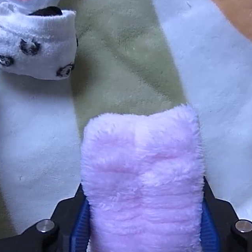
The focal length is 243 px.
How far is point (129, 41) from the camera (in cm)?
14.7
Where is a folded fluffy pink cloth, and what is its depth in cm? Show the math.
Location: (142, 192)
Endpoints: (87, 200), (202, 187)
Size in pixels = sqrt((202 - 87)**2 + (200 - 187)**2) = 116 px
Real size ~ 4.5 cm
Distance from the camera = focal length * real size / size in pixels = 243 * 4.5 / 116 = 9.4 cm
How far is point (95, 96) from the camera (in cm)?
15.1
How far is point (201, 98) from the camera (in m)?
0.14
